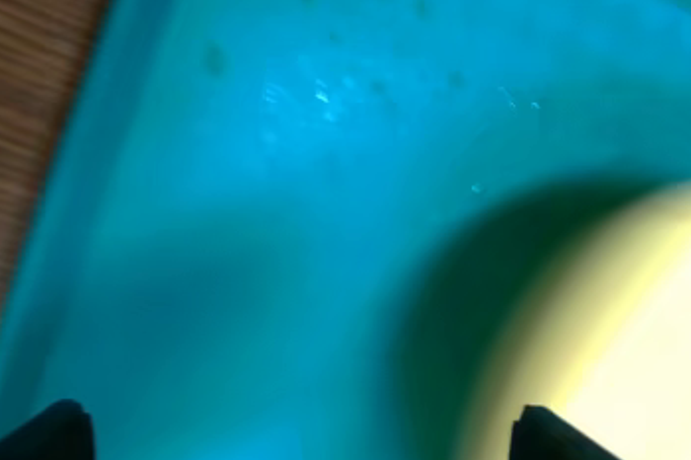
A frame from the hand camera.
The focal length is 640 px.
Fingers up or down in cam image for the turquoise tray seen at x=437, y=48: Up.
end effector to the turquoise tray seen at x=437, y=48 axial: 12.5 cm.
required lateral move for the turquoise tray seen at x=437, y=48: Right.
